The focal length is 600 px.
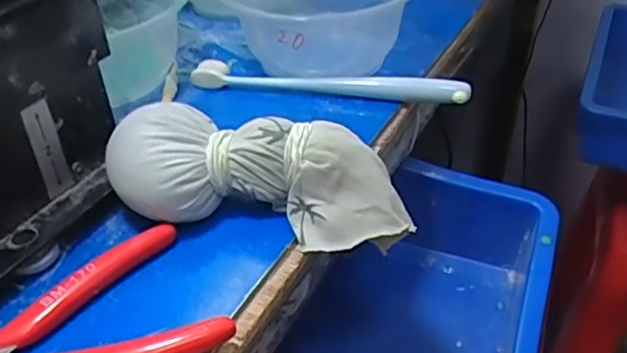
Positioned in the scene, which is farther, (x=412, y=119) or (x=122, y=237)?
(x=412, y=119)

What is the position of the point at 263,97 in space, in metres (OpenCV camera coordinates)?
(-0.034, -0.053, 0.402)

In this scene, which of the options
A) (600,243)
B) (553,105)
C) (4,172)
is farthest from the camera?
(553,105)

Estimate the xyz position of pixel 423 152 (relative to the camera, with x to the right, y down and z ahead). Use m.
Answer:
(0.209, -0.047, 1.154)

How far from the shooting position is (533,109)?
1002mm

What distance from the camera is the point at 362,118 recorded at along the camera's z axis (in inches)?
15.29

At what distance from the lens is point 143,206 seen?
0.289m

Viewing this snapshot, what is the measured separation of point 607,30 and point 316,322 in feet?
1.845

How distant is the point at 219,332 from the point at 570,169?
115.2cm

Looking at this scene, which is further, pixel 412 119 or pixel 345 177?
pixel 412 119

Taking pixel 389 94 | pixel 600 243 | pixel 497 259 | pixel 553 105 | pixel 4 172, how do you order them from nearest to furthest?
pixel 4 172
pixel 389 94
pixel 497 259
pixel 600 243
pixel 553 105

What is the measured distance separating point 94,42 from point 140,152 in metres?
0.060

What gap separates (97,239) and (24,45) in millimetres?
99

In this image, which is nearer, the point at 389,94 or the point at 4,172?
the point at 4,172

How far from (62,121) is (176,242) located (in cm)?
8.0

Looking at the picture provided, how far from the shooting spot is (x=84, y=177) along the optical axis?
1.027 ft

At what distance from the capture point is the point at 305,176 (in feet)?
0.948

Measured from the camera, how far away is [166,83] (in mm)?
401

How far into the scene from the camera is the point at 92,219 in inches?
12.27

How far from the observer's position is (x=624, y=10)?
0.743 m

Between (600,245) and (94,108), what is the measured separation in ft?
2.013

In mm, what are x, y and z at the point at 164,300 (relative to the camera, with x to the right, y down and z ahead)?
(-66, 55, 268)

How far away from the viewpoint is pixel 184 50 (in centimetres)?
46.3
